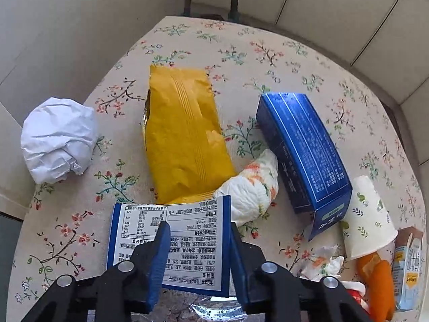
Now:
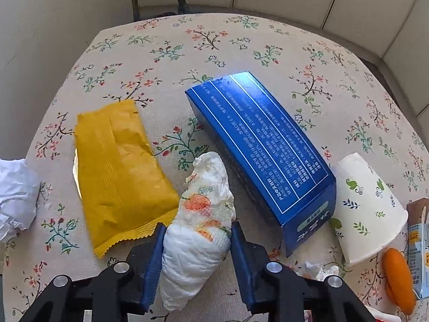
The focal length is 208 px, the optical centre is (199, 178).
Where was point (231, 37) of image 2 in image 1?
[286, 59]
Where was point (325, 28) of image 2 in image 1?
[354, 66]
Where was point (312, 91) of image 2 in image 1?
[341, 121]
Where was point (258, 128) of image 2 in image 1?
[309, 138]
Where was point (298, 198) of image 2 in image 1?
[328, 194]
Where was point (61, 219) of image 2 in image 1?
[120, 174]
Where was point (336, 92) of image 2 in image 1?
[358, 127]
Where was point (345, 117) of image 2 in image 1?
[362, 148]
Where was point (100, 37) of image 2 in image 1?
[167, 22]
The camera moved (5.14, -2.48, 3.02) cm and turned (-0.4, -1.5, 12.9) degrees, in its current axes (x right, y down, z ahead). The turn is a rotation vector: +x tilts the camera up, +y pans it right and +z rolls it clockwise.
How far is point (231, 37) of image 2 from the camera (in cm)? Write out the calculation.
In image 1: (286, 59)
Lens distortion: too large to triangulate
Depth ≈ 21.4 cm
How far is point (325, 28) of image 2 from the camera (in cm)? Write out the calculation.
In image 1: (354, 66)
Lens distortion: too large to triangulate
Depth ≈ 59.9 cm
